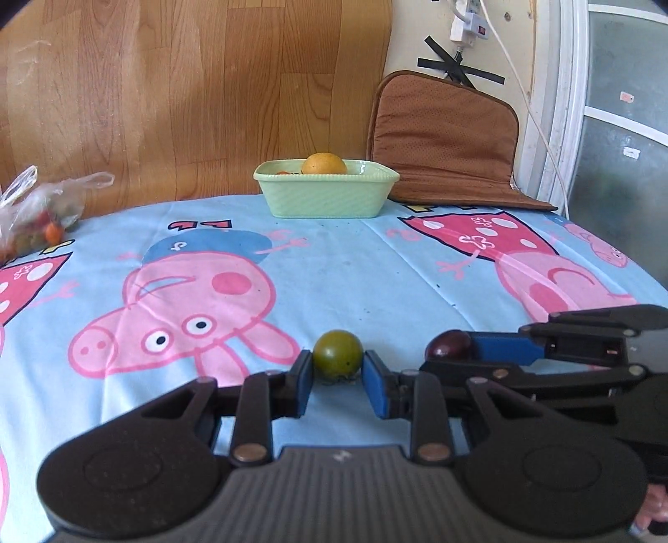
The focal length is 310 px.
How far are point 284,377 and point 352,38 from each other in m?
0.502

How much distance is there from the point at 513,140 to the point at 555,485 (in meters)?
0.745

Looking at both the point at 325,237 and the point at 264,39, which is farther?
the point at 264,39

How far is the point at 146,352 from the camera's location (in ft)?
0.513

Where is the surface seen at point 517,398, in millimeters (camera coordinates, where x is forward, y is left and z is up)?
(76, -51, -32)

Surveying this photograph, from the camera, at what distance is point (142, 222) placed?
33.1 centimetres

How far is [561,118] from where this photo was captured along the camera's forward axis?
50.2cm

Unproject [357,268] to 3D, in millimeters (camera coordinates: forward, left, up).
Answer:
(253, -13, 16)

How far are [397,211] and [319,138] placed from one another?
0.217 meters

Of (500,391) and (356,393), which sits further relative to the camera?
(356,393)

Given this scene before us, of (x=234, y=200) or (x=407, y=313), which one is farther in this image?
(x=234, y=200)

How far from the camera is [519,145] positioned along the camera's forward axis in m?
0.603

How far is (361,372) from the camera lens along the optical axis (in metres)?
0.159

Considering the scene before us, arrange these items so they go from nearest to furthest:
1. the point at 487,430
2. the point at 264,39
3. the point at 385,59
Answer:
the point at 487,430
the point at 264,39
the point at 385,59

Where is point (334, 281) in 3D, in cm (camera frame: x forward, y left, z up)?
(23.5, 0.6, 0.5)

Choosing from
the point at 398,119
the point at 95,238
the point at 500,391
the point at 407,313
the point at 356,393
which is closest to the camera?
the point at 500,391

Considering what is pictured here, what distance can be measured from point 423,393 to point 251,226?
11.11 inches

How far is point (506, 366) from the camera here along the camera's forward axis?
11.9cm

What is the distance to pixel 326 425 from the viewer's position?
0.439 ft

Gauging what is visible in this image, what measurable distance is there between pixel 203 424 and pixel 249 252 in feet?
0.697

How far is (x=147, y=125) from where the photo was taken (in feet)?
1.207

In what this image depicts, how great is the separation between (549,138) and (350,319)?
71.8cm

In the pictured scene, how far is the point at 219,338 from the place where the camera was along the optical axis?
17.4 cm
